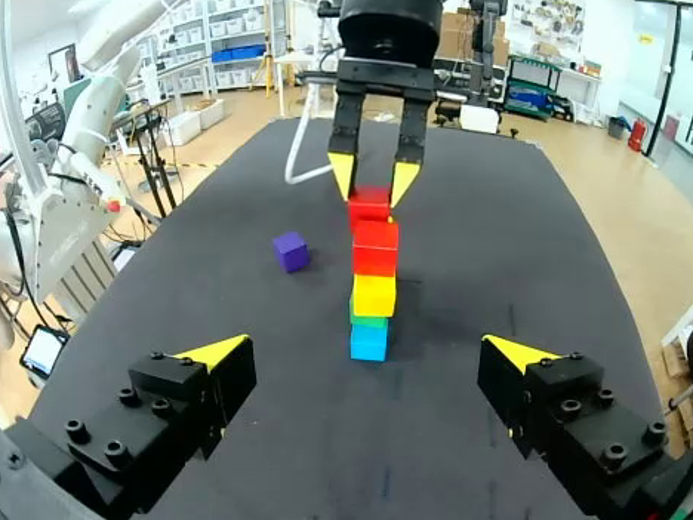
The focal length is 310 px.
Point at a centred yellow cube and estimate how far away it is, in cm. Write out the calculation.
Location: (373, 292)
Opposite edges: (353, 295), (394, 295)
Size in the image = 394 - 353 = 41 px
Real size: about 3.1 cm
Distance = focal length * real size / size in the image = 310 * 3.1 / 41 = 23.4 cm
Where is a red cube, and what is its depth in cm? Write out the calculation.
Location: (376, 237)
Opposite edges: (373, 274), (377, 221)
Size in the image = sqrt((377 - 373)^2 + (274 - 221)^2) = 53 px
Real size: about 3.8 cm
Distance = focal length * real size / size in the image = 310 * 3.8 / 53 = 22.2 cm
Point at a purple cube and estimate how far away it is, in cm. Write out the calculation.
Location: (290, 249)
Opposite edges: (283, 234), (300, 267)
Size in the image = sqrt((300 - 283)^2 + (267 - 234)^2) = 37 px
Real size: about 4.2 cm
Distance = focal length * real size / size in the image = 310 * 4.2 / 37 = 35.2 cm
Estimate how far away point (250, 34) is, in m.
3.498
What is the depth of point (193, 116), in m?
2.506
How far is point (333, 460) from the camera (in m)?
0.191
